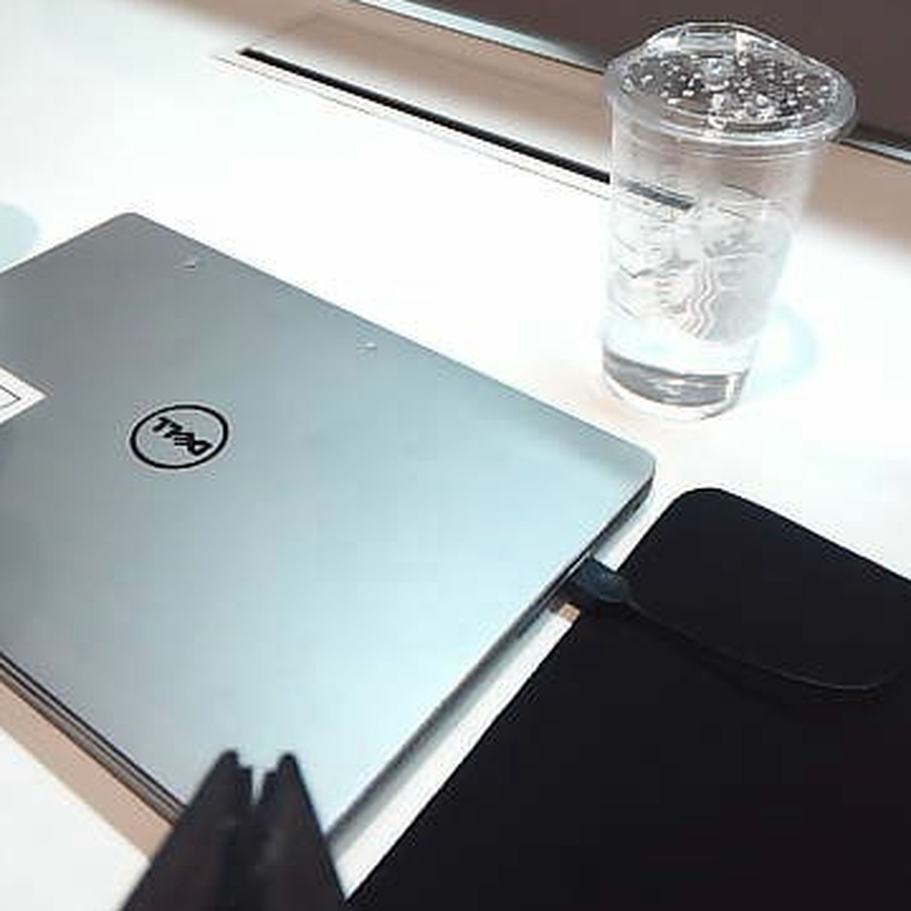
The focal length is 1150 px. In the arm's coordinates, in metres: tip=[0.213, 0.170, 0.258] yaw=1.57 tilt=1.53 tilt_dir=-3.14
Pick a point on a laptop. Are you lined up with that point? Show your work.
Laptop: pixel (223, 517)
Where the gripper would land if lowered vertically: below the picture
Offset right in the picture ≈ -0.048 m
Offset up in the picture ≈ 0.269 m
Picture right, in the arm's axes = (cos(yaw), sin(yaw)) = (cos(1.57), sin(1.57)) = (0.001, 1.000)
Picture up, in the arm's axes = (-sin(yaw), cos(yaw)) = (-1.000, 0.001)
Move = offset right × picture right + offset up × picture up = -0.048 × (0.001, 1.000) + 0.269 × (-1.000, 0.001) = (-0.269, -0.048) m
New position = tip + move = (0.213, 0.170) + (-0.269, -0.048) = (-0.056, 0.122) m
Length of the move = √((-0.269)² + (-0.048)²) = 0.273 m
Lined up (within 0.02 m)? 0.273 ≥ 0.02, so no
